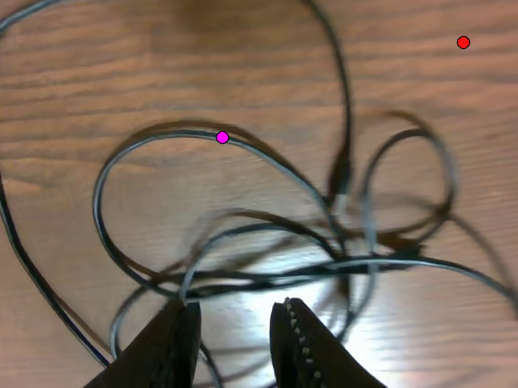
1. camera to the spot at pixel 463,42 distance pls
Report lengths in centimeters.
21.1
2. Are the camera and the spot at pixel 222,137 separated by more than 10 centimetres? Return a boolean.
true
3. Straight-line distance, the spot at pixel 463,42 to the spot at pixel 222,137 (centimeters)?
15.2
